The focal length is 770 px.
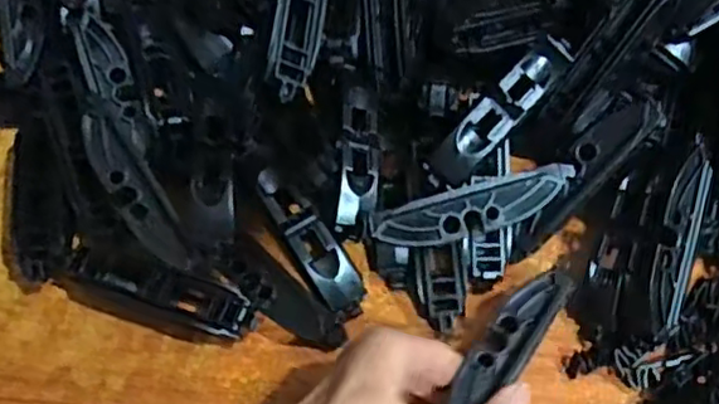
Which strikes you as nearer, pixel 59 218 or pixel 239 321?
pixel 239 321

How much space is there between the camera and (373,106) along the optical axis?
1.065 feet

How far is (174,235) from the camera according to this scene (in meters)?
0.32

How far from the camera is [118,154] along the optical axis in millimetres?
324

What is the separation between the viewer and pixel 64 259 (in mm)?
320

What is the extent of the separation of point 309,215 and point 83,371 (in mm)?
107

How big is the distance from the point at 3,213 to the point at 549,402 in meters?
0.24

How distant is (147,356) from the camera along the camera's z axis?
0.32 meters

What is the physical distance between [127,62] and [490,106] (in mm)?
158

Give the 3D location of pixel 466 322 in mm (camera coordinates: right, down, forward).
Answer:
(43, 48, 300)

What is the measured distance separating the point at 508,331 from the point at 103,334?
0.16 metres

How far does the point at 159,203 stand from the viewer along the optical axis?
0.32 m

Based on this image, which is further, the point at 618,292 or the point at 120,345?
the point at 120,345

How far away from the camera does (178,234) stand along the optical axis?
0.32 metres

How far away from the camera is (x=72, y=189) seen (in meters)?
0.34

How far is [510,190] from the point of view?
286mm

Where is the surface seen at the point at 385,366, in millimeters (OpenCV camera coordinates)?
(8, 50, 231)

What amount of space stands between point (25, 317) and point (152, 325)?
51mm

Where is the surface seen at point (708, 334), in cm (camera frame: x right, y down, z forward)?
(13.2, 5.0, 27.4)

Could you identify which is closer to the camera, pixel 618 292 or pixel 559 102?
pixel 618 292

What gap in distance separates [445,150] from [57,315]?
0.558 ft
